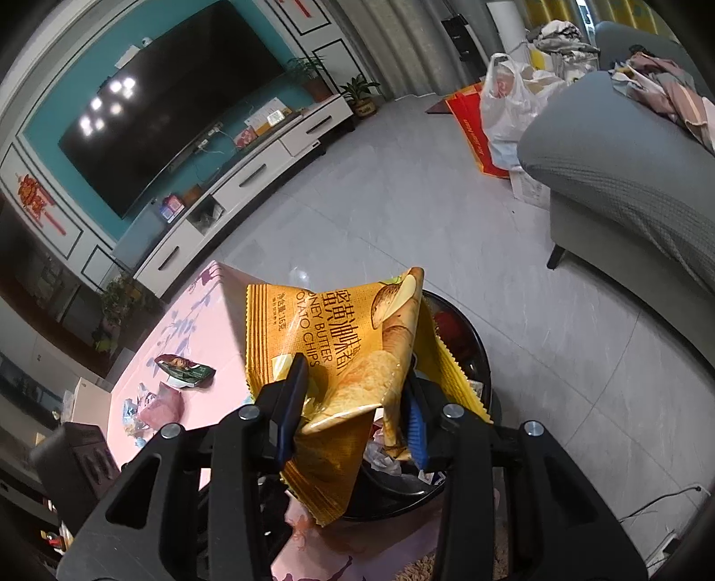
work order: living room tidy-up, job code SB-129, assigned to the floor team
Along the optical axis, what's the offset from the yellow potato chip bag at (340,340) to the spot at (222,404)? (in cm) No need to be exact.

18 centimetres

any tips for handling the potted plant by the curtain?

lift it by the pot, keep it upright

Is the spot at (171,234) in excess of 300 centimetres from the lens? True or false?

false

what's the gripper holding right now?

a honey butter potato chips bag

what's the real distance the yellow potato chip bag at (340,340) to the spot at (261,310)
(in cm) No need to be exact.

5 centimetres

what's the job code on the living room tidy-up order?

SB-129

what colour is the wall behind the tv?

the wall behind the tv is teal.

